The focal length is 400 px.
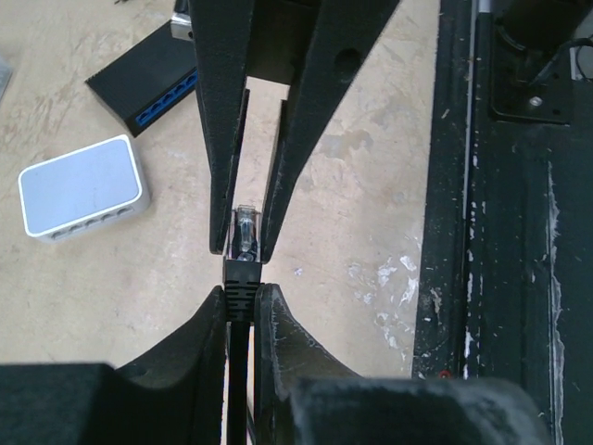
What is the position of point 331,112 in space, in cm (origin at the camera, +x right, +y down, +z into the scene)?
(1.1, -3.5, 12.8)

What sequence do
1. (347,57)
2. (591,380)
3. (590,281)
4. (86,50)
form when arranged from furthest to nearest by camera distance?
(86,50) → (590,281) → (591,380) → (347,57)

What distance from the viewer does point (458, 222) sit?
34.5 cm

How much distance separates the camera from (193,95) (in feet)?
1.28

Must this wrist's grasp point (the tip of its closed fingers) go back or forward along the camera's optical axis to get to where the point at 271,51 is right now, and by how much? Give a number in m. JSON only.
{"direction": "back", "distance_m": 0.018}

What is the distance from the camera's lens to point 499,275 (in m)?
0.32

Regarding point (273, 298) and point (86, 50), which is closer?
point (273, 298)

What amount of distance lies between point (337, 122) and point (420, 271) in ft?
0.51

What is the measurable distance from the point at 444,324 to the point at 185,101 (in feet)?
1.01

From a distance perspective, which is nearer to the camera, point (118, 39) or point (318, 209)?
point (318, 209)

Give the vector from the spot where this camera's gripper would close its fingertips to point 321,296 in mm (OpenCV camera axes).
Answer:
(37, 34, 175)

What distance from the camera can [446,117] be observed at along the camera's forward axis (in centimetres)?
38.2

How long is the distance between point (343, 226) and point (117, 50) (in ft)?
1.00

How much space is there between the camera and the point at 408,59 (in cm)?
40.6

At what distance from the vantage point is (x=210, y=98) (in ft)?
0.40

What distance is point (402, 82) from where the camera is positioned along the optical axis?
395 millimetres

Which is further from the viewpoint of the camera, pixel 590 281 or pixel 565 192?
pixel 565 192

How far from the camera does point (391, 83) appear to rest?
0.40 m

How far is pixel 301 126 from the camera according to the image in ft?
0.42

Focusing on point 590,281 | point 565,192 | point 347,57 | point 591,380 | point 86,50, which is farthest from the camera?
point 86,50

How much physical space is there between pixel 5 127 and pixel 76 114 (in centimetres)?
7.4

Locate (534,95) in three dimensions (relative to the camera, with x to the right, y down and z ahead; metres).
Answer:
(0.215, -0.115, 0.374)

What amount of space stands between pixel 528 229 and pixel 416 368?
147mm

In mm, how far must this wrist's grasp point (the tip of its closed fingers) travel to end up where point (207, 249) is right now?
196

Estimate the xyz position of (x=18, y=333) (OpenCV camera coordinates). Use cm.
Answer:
(-22.8, 9.1, 30.8)

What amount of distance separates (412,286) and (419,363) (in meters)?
0.06

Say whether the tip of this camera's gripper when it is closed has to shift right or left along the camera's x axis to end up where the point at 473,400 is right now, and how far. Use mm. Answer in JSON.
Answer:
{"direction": "right", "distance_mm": 32}
